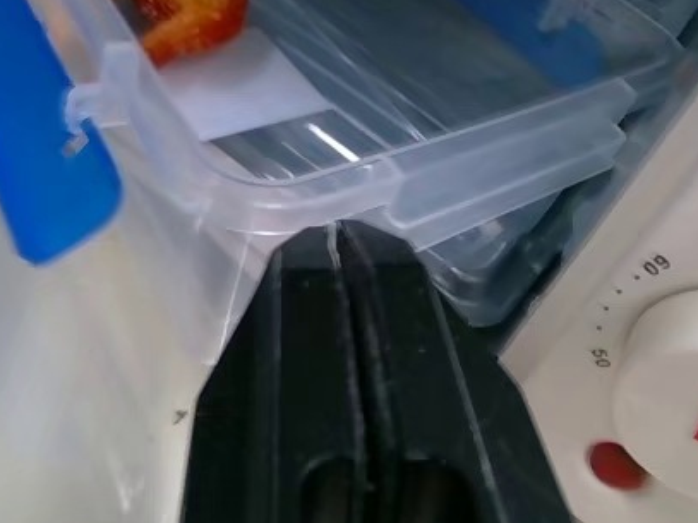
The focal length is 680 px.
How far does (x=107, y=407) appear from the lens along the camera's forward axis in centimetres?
20.5

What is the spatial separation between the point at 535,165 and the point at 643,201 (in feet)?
0.085

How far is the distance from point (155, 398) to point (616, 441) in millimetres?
133

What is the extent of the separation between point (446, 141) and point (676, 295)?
0.211 ft

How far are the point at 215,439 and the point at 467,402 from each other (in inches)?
0.91

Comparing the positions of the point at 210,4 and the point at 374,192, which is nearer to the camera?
the point at 374,192

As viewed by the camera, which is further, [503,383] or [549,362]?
[549,362]

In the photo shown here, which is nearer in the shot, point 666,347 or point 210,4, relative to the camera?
point 666,347

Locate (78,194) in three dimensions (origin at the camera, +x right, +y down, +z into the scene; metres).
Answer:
(-0.055, -0.014, 0.132)

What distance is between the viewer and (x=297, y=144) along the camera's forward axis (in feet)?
0.793

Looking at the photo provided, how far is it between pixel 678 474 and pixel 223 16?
201 mm

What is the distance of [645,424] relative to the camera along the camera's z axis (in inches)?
6.63

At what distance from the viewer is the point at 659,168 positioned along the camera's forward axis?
0.154 m

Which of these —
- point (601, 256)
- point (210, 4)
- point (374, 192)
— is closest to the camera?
point (374, 192)

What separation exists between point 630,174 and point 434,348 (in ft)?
0.385

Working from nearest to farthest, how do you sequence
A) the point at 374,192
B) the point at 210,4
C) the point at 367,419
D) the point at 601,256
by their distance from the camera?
the point at 367,419, the point at 374,192, the point at 601,256, the point at 210,4

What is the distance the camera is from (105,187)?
0.133 metres

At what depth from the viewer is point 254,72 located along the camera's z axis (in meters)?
0.261

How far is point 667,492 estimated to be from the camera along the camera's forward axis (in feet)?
0.606

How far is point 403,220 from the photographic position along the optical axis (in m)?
0.128

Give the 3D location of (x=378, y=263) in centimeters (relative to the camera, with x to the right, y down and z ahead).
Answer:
(0.3, 0.0, 7.9)

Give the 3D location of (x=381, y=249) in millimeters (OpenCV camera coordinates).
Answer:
(4, -2, 83)

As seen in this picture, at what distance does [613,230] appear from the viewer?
164 mm
